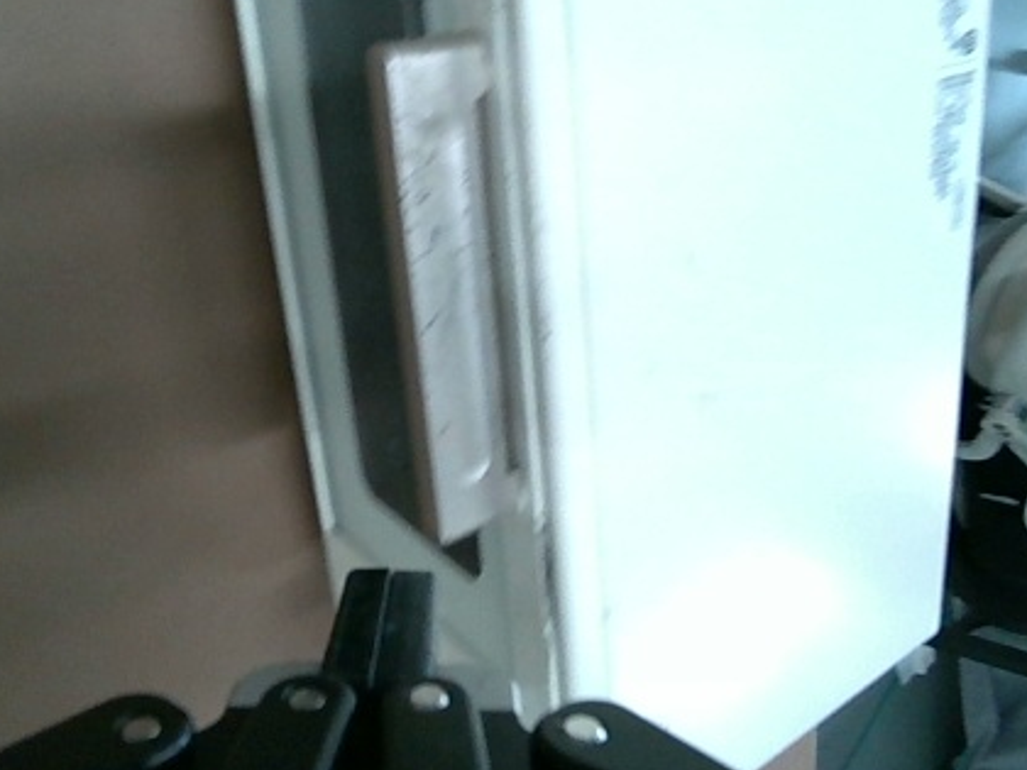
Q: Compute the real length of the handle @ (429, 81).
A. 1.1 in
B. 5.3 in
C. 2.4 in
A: B
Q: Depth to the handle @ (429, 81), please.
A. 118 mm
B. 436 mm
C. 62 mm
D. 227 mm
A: D
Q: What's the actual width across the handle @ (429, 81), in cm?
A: 2.6 cm
